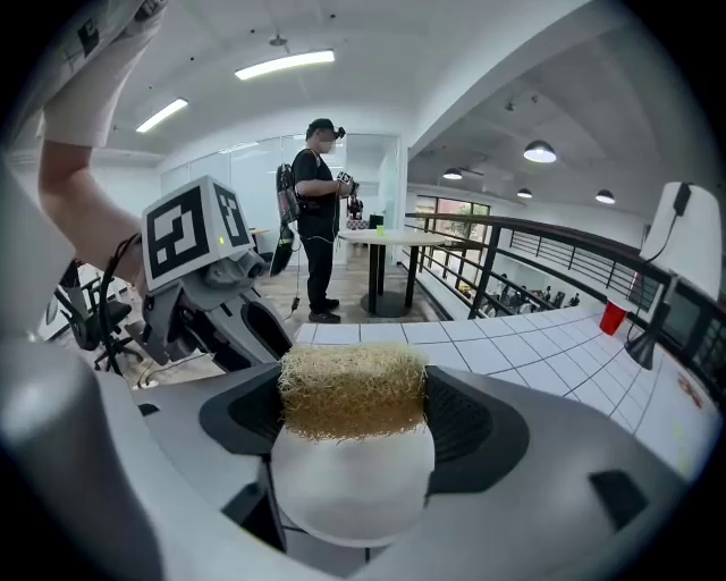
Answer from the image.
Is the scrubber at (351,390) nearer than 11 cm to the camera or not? yes
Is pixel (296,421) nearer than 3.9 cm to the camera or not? no
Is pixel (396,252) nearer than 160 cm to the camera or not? no
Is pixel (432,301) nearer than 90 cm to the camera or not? no
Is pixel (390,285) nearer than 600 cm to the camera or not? yes
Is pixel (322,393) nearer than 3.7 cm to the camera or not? no
